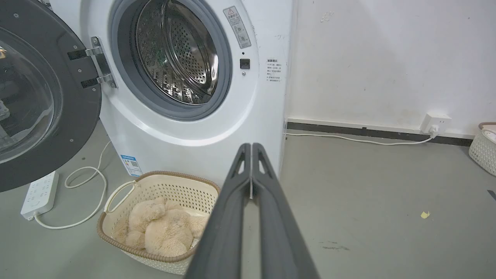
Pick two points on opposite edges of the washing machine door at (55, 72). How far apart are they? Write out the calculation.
Actual size ≈ 39.6 cm
Edges: (55, 14), (55, 170)
Size in pixels = 170 - 14 = 156 px
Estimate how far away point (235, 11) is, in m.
0.38
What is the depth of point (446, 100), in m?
0.82
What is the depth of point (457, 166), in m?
0.79
